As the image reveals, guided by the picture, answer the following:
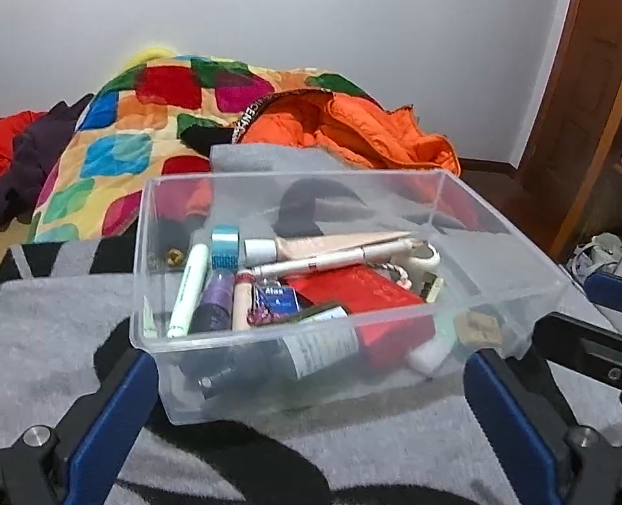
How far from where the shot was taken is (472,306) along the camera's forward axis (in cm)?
19.7

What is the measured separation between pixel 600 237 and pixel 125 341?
68.65 inches

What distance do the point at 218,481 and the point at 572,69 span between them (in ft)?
8.203

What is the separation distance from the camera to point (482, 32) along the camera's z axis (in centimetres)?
177.8

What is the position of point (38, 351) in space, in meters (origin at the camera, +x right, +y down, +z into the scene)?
(-0.176, 0.065, 0.208)

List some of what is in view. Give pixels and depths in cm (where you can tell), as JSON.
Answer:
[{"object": "patchwork quilt", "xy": [155, 108], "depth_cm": 74.2}, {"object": "white marker", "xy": [187, 289], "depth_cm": 26.0}, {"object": "clear plastic box", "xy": [537, 272]}, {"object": "red packet", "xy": [362, 286], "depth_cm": 27.3}, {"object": "dark bottle", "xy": [292, 356], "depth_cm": 17.8}, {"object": "tape roll", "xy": [426, 257], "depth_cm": 31.9}]

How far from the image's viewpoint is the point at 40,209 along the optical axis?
0.545 m

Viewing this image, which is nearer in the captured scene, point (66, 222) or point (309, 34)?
point (66, 222)

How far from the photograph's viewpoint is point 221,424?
19.8 cm

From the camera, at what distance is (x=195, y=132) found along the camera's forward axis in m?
0.706

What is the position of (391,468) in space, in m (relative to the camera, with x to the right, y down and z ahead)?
(0.043, 0.115, 0.187)

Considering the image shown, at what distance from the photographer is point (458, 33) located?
5.768ft

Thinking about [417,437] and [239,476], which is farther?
[417,437]

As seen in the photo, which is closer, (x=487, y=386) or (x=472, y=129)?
(x=487, y=386)

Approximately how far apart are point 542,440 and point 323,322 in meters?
0.116

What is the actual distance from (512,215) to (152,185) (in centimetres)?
212.3

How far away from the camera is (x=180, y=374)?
0.548 ft

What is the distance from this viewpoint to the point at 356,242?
1.052ft
